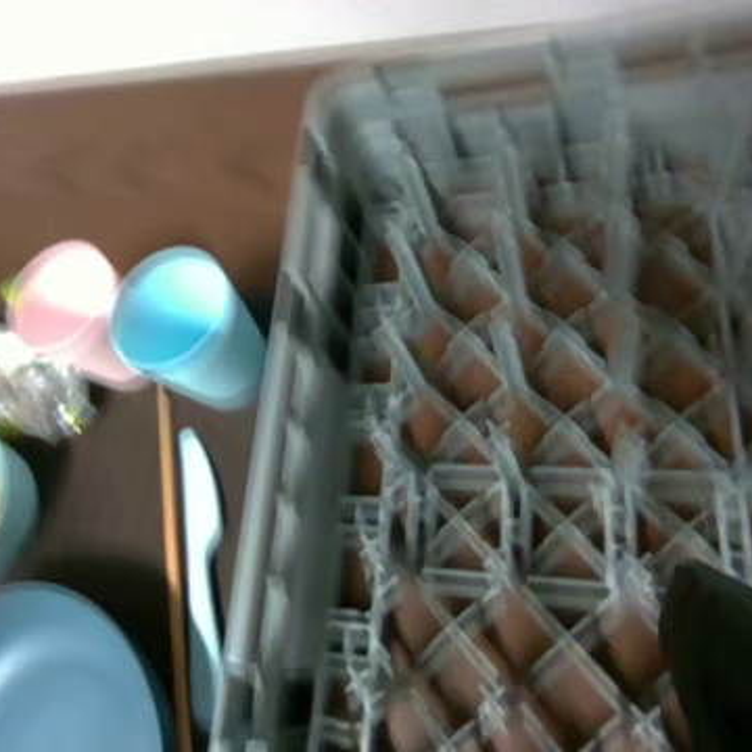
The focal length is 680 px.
To push the light blue cup seen at (214, 364) closer to the pink cup seen at (65, 285), which way in the camera image should the gripper shove it, right or left?
Answer:
left
Is the light blue cup seen at (214, 364)'s pixel column index in the image lower than the pink cup seen at (65, 285)'s?
Answer:
no
